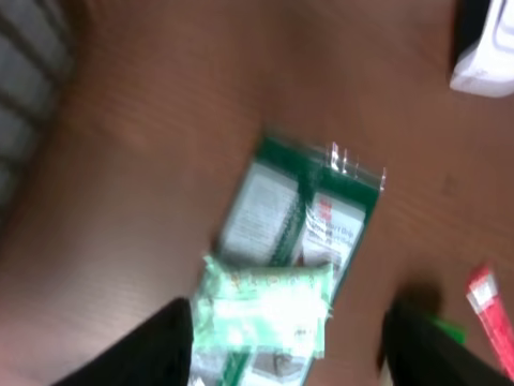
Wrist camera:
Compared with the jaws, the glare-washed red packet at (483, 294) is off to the right.
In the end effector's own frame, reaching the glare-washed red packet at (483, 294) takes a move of 23.4 cm right, 21.3 cm down and 24.3 cm forward.
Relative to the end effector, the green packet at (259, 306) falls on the left.
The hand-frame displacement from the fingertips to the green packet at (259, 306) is 2.3 cm left, 16.0 cm down and 16.9 cm forward.
